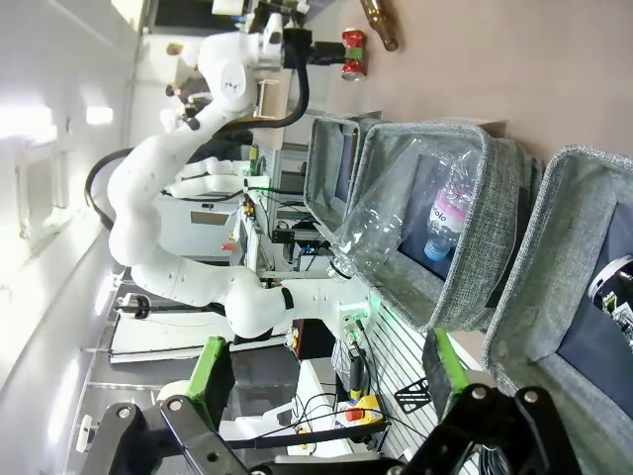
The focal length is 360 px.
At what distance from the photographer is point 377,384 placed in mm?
902

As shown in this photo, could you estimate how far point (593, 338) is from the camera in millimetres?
257

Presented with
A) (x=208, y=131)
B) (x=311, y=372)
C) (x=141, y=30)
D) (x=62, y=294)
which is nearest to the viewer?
(x=208, y=131)

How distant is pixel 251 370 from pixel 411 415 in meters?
3.241

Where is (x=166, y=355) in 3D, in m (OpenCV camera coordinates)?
(-1.587, 1.180, 3.434)

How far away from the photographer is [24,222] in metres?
2.326

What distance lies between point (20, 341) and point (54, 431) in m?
0.999

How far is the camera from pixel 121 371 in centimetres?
332.9

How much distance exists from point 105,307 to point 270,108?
135.08 inches

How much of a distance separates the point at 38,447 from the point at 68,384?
0.877 metres

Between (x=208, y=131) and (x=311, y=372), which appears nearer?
(x=208, y=131)

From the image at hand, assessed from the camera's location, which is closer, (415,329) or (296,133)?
(415,329)

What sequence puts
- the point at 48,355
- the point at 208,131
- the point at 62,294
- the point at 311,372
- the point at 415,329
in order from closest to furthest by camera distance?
the point at 415,329 < the point at 208,131 < the point at 311,372 < the point at 48,355 < the point at 62,294

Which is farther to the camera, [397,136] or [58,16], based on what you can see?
[58,16]

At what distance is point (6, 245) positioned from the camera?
2067 millimetres

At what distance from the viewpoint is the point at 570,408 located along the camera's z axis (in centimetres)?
25.9

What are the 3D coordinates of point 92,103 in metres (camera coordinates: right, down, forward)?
(-2.642, -1.652, 3.408)

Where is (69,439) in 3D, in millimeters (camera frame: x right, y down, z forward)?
(-2509, 1987, 2612)

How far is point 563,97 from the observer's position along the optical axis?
0.291 meters

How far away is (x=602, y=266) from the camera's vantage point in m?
0.254

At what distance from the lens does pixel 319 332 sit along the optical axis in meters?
2.165

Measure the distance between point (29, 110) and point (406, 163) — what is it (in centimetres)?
326.2

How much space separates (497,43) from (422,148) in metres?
0.208
